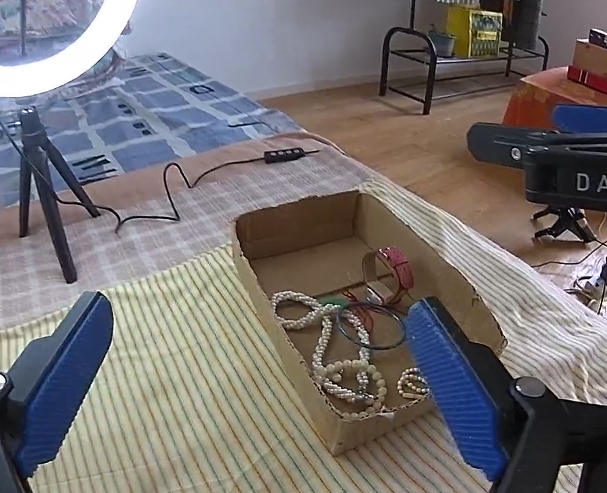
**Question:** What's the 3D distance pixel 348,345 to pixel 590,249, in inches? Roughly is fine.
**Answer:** 42 inches

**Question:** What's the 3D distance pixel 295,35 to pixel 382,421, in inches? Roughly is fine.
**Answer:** 76 inches

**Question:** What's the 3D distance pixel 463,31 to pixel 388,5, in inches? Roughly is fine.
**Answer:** 18 inches

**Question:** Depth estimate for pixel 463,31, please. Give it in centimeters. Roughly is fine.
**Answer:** 191 centimeters

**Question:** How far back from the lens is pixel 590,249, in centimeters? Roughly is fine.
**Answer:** 105 centimeters

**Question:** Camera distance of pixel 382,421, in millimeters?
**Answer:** 276 millimeters

